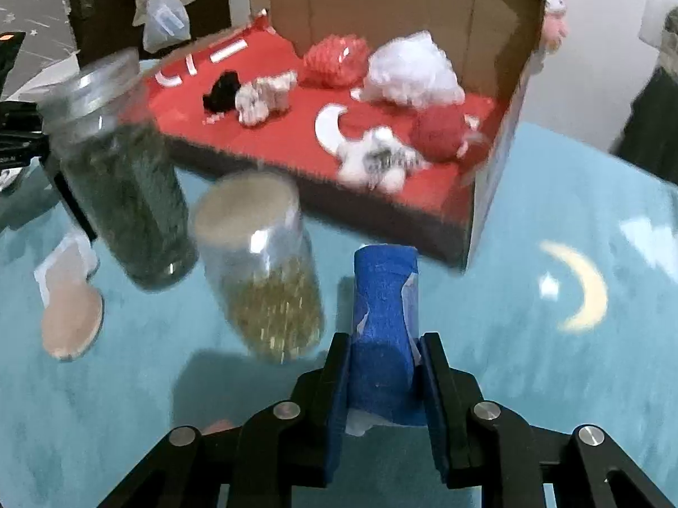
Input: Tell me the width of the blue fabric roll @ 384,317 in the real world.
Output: 0.023 m.
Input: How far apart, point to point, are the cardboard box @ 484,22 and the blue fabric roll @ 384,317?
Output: 0.329 m.
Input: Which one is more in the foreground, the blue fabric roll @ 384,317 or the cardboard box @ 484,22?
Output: The blue fabric roll.
